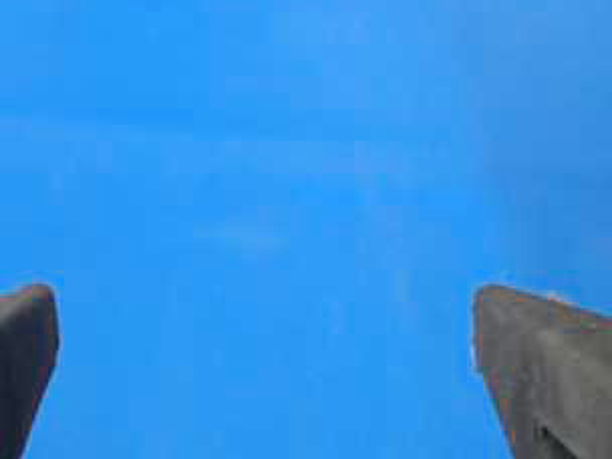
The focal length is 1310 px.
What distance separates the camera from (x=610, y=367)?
11.5 cm

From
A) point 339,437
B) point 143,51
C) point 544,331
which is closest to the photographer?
point 544,331

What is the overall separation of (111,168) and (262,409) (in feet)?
0.46

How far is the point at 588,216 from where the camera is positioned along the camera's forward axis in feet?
1.88

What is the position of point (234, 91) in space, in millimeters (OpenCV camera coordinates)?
(-33, -63, 603)

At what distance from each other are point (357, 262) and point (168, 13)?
0.18m

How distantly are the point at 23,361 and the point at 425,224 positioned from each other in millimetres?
423

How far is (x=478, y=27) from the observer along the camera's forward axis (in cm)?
65.7

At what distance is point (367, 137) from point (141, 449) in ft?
0.65

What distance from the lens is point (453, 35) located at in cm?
65.1

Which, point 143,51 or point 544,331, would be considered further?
point 143,51

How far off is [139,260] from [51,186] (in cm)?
5.6

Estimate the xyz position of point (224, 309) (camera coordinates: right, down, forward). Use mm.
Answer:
(-32, 31, 510)

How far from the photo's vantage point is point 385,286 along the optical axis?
52.9cm

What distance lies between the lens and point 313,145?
1.912ft

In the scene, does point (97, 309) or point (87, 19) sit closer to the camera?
point (97, 309)

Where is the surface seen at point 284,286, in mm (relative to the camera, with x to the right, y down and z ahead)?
(-8, 23, 522)

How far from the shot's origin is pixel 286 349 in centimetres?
49.9

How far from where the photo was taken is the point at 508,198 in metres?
0.57

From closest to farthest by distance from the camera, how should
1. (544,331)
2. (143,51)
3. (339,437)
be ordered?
1. (544,331)
2. (339,437)
3. (143,51)

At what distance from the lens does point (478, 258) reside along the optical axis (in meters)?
0.55

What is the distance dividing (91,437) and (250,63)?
22.5 centimetres

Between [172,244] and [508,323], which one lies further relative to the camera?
[172,244]
